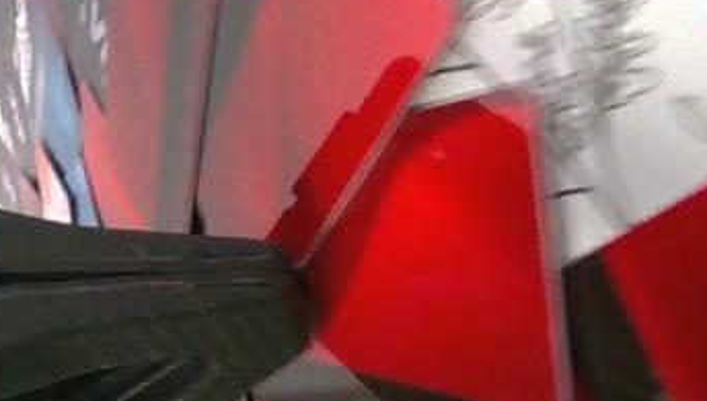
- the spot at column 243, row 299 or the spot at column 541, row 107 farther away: The spot at column 243, row 299.
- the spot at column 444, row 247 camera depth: 0.111 metres.
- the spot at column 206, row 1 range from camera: 0.160 metres.
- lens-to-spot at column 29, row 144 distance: 0.349 metres.
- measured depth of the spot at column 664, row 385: 0.086 metres.
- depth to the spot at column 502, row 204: 0.101 metres.
